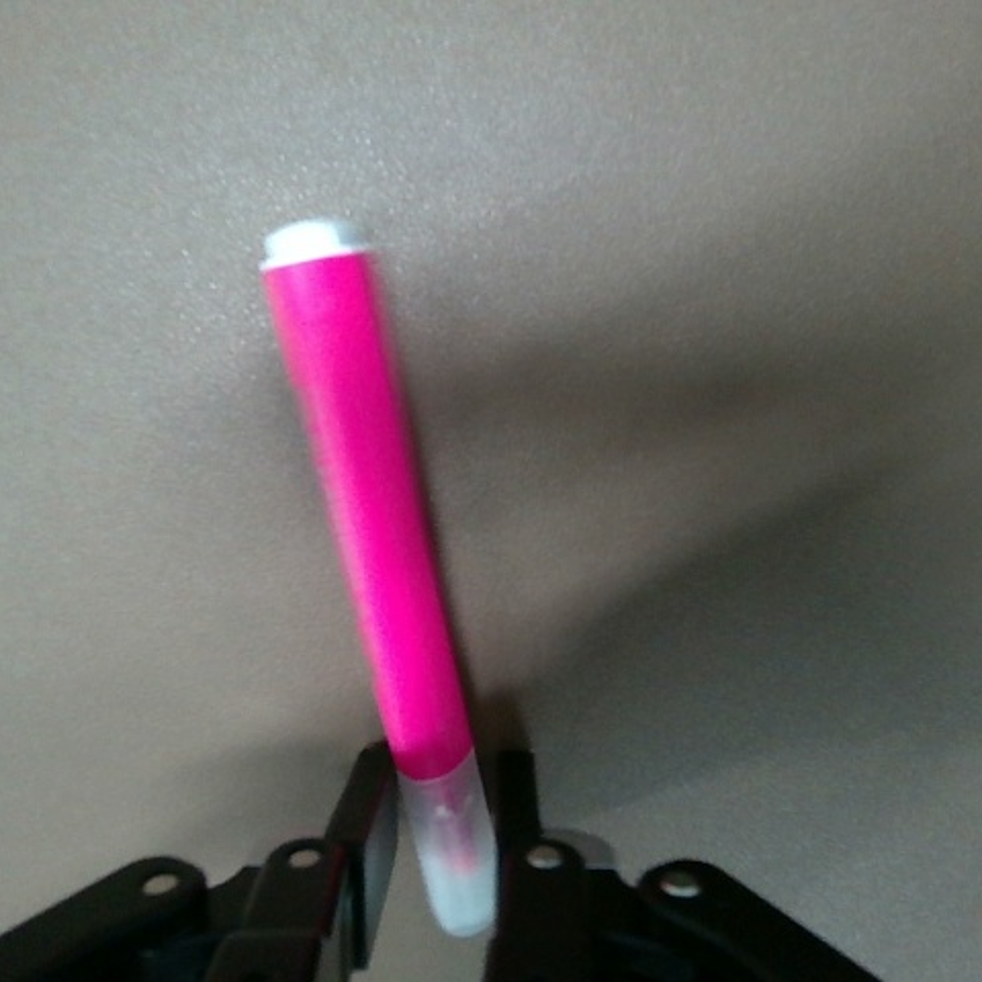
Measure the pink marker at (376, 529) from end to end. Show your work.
True span ~ 13.4 cm
Edge pixels: (305, 221), (470, 934)
Apparent span = sqrt((470 - 305)**2 + (934 - 221)**2) = 732 px
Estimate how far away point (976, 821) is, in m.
0.154
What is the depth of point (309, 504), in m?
0.138
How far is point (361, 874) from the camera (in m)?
0.128
